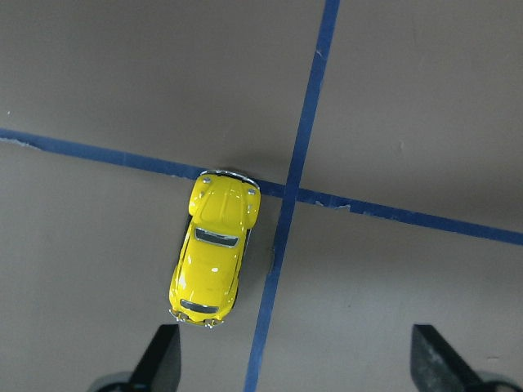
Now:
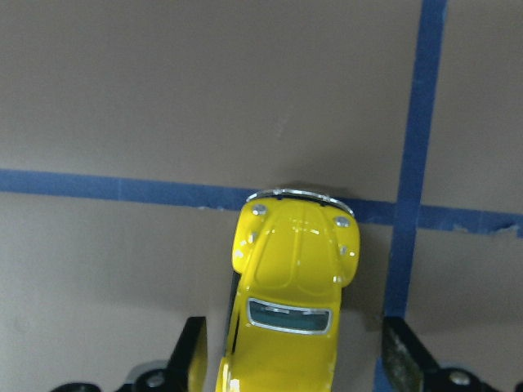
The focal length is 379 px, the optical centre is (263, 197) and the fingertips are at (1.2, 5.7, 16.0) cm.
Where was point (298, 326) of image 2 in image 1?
[220, 243]
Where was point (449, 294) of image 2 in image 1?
[310, 240]
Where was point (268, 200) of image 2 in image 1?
[212, 175]
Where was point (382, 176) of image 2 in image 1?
[278, 169]
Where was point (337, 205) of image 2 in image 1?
[251, 182]
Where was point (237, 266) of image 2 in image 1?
[191, 211]
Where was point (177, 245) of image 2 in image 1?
[156, 196]
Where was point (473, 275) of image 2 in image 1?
[324, 231]
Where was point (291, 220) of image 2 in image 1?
[223, 187]
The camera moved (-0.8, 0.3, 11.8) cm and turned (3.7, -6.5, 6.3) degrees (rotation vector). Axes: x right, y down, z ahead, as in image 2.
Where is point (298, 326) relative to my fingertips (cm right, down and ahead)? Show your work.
Same point in image 1: (220, 243)
Lens distortion: small
Without the rotation = (220, 243) rotated by (-3.7, 6.5, -6.3) degrees = (270, 270)
Disparity in y = 270 - 326 = -56 px
Pixels from centre = 270 - 197 = 73 px
Depth = (focal length × move down - pixels from centre × move ahead) / disparity = (379 × 0.3 - 73 × 11.8) / (-56) = (113.7 - 861.4) / (-56) = -747.7 / (-56) = 13.4 cm
Right of the camera = (x - centre x) × depth / focal length = (298 - 263) × 13.4 / 379 = 1.2 cm
Down from the camera = (y - centre y) × depth / focal length = (326 - 197) × 13.4 / 379 = 4.6 cm
Offset = (right, down, depth) - fingertips = (1.2, 4.6, 13.4) - (1.2, 5.7, 16.0) = (0.0, -1.1, -2.6) cm
If I closed now, would that point be between the fingertips? maybe
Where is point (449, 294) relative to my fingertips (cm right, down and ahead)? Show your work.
Same point in image 1: (310, 240)
Lens distortion: small
Without the rotation = (310, 240) rotated by (-3.7, 6.5, -6.3) degrees = (361, 258)
Disparity in x = 361 - 449 = -88 px
Pixels from centre = 361 - 263 = 98 px
Depth = (focal length × move right - pixels from centre × move ahead) / disparity = (379 × (-0.8) - 98 × 11.8) / (-88) = (-303.2 - 1156.4) / (-88) = -1459.6 / (-88) = 16.6 cm
Right of the camera = (x - centre x) × depth / focal length = (449 - 263) × 16.6 / 379 = 8.1 cm
Down from the camera = (y - centre y) × depth / focal length = (294 - 197) × 16.6 / 379 = 4.2 cm
Offset = (right, down, depth) - fingertips = (8.1, 4.2, 16.6) - (1.2, 5.7, 16.0) = (6.9, -1.5, 0.6) cm
If I closed now, would that point be between the fingertips? no
